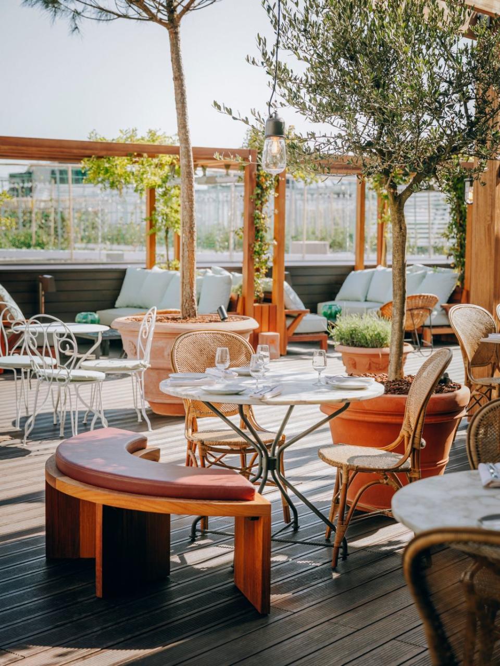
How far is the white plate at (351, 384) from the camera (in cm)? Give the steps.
Edges: (326, 382), (370, 384)
Actual span ≈ 20.4 cm
Span in pixels = √((370 - 326)² + (384 - 382)²) = 44 px
Focal length ≈ 760 px
Depth = focal length · actual span / span in pixels = 760 · 20.4 / 44 = 352.4 cm
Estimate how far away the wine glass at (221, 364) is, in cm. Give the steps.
Edges: (222, 347), (222, 377)
Actual span ≈ 14.1 cm
Span in pixels = 377 - 347 = 30 px
Depth = focal length · actual span / span in pixels = 760 · 14.1 / 30 = 357.2 cm
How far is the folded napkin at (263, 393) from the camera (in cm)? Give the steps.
Edges: (250, 396), (280, 387)
Actual span ≈ 13.6 cm
Span in pixels = √((280 - 250)² + (396 - 387)²) = 31 px
Depth = focal length · actual span / span in pixels = 760 · 13.6 / 31 = 333.4 cm
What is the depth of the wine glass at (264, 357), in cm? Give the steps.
Edges: (264, 344), (264, 372)
Actual span ≈ 13.1 cm
Span in pixels = 372 - 344 = 28 px
Depth = focal length · actual span / span in pixels = 760 · 13.1 / 28 = 355.6 cm
